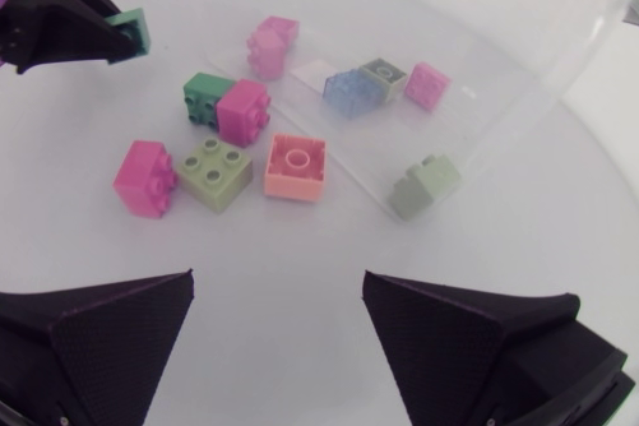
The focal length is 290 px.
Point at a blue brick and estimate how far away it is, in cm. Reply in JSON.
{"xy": [353, 92], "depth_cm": 19.5}
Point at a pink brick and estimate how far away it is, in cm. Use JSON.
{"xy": [147, 176], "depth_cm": 13.4}
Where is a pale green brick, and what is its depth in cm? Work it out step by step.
Pixel: (214, 172)
Edge pixels: (194, 151), (239, 193)
Span in the image = √((239 - 194)² + (193 - 151)²) = 62 px
True span ≈ 3.5 cm
Depth = focal length · true span / span in the image = 290 · 3.5 / 62 = 16.4 cm
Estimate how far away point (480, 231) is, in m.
0.165
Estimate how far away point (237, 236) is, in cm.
15.5
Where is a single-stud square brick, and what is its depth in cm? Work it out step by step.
Pixel: (295, 168)
Edge pixels: (267, 164), (324, 171)
Span in the image = √((324 - 267)² + (171 - 164)²) = 57 px
True span ≈ 3.1 cm
Depth = focal length · true span / span in the image = 290 · 3.1 / 57 = 15.8 cm
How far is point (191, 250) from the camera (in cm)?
14.9
